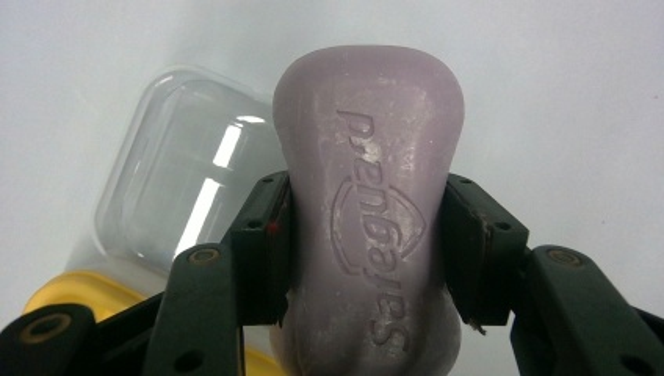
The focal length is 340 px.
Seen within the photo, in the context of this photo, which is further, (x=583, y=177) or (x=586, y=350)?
(x=583, y=177)

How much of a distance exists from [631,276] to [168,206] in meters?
0.221

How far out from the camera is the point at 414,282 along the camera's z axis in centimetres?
6.9

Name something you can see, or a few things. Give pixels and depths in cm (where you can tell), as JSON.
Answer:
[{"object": "yellow soap dish", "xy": [102, 295], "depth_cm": 13.2}, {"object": "clear plastic lid", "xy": [185, 177]}, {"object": "pale purple soap bar", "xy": [368, 212], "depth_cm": 6.8}]

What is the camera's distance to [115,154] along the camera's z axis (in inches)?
6.56

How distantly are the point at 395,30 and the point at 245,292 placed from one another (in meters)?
0.138

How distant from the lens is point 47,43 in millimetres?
167

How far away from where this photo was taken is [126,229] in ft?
0.549

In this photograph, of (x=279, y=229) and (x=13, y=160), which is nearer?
(x=279, y=229)

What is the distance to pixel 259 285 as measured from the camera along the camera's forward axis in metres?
0.070

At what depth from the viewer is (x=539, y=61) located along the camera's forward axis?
0.510 ft

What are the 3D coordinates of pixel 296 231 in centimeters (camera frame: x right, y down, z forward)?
(-0.8, 1.0, 7.7)

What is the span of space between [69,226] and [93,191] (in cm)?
2.2

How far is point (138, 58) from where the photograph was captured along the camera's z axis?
0.541 feet

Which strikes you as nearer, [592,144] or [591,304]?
[591,304]

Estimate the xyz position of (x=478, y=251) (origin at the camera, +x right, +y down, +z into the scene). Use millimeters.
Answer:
(30, 13, 69)

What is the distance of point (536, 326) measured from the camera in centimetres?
6.4

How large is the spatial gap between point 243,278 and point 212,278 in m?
0.010
